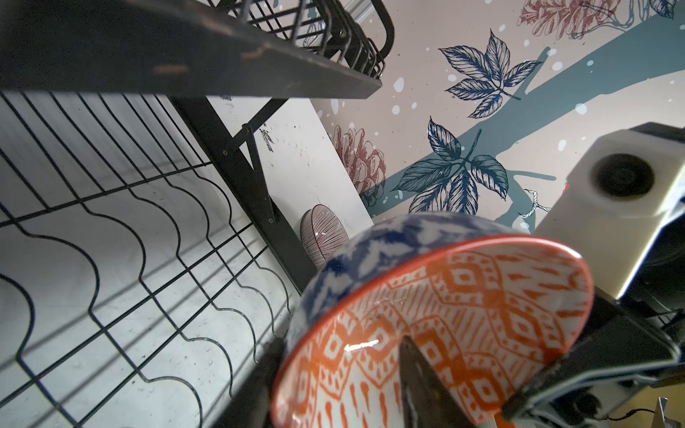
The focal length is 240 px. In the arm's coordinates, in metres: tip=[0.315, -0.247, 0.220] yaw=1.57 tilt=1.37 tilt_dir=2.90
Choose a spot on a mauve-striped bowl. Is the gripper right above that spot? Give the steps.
Mauve-striped bowl: pixel (324, 238)
Spot straight below the gripper: (137, 410)
Gap right in the picture: about 0.157 m
Gap up in the picture: about 0.234 m
Picture right, in the arm's axes = (cos(yaw), sin(yaw)) = (cos(1.57), sin(1.57)) = (0.001, 1.000)
Picture up, in the arm's axes = (-sin(yaw), cos(yaw)) = (-1.000, 0.001)
Move = gap right * picture right + gap up * picture up = 0.157 * (0.001, 1.000) + 0.234 * (-1.000, 0.001) = (-0.234, 0.157) m
Goal = tip + move = (0.315, -0.247) + (-0.234, 0.157) = (0.081, -0.090) m
Distance to move = sqrt((-0.234)^2 + 0.157^2) = 0.282 m
Lined up (within 0.02 m)? 0.282 >= 0.02, so no
